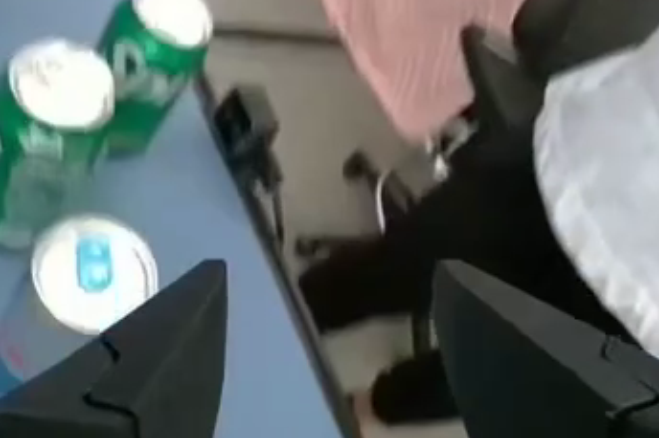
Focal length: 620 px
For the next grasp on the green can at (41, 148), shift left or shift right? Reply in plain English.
In the photo, the green can at (41, 148) is found to the left of the gripper.
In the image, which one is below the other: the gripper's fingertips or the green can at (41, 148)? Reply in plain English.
The gripper's fingertips appear below the green can at (41, 148) in the image.
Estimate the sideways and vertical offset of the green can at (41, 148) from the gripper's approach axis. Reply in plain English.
To line the gripper up with the green can at (41, 148) in its own frame, it should move 128 millimetres to the left and 36 millimetres down.
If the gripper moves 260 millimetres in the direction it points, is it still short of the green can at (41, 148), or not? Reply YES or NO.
NO.
